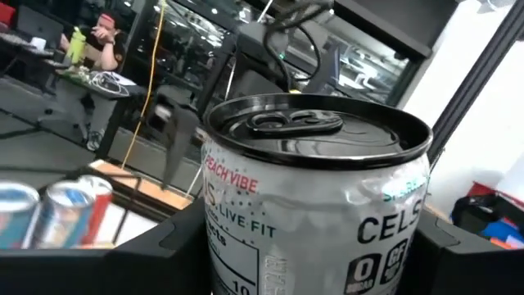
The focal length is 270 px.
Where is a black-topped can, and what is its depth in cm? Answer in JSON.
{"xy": [317, 166], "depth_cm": 5.1}
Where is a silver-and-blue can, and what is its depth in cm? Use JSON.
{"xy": [60, 229], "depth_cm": 32.0}
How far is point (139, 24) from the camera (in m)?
2.919
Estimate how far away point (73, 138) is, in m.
2.465
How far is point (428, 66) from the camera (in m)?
3.315
